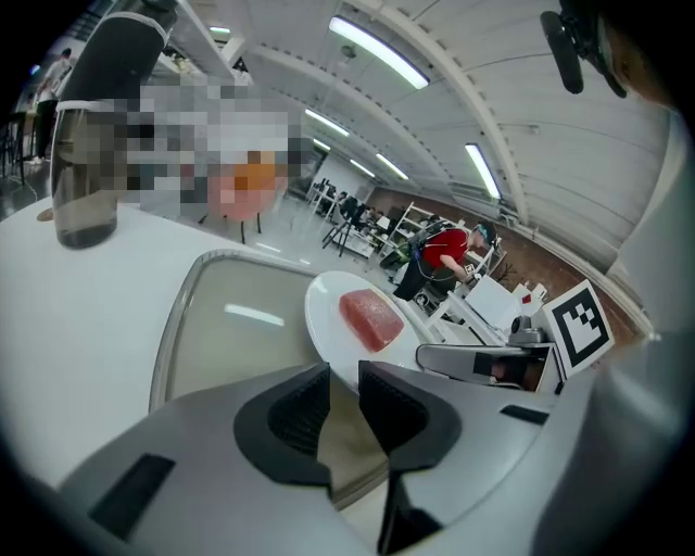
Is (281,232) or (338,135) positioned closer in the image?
(281,232)

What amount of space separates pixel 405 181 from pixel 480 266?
11.646ft

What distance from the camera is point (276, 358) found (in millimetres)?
121

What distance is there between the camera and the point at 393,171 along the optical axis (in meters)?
4.529

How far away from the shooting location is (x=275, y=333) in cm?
14.0

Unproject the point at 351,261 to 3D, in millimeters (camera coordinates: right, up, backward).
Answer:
(98, 336, -3080)

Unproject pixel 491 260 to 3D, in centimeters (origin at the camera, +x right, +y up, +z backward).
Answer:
(302.4, 39.5, -277.2)

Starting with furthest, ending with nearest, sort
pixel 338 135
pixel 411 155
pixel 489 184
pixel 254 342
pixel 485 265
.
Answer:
1. pixel 338 135
2. pixel 411 155
3. pixel 485 265
4. pixel 489 184
5. pixel 254 342

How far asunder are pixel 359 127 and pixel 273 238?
400.1cm

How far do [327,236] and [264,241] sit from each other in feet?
4.773

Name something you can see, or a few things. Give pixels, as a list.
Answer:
- meat (371,319)

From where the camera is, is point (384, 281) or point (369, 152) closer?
point (384, 281)

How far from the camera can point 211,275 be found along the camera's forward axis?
0.482 feet

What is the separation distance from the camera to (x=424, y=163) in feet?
11.264

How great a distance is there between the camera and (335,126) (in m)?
3.268

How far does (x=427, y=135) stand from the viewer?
7.854ft

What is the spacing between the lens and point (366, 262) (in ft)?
11.639

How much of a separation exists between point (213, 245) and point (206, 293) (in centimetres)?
9.9
